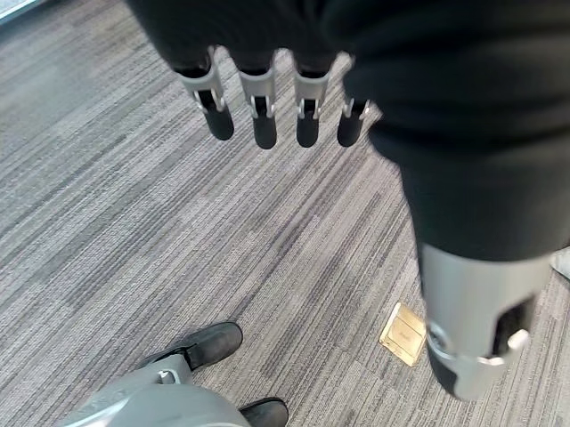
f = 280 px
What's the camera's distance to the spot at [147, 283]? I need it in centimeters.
That's 54.6 cm.

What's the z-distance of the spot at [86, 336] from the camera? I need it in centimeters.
It's 50.5 cm away.

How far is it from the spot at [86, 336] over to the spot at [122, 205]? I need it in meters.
Just about 0.254 m.

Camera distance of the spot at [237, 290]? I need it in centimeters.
57.7 cm, roughly.

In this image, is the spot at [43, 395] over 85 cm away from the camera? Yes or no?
no

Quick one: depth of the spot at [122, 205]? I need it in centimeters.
Depth: 57.5 cm.

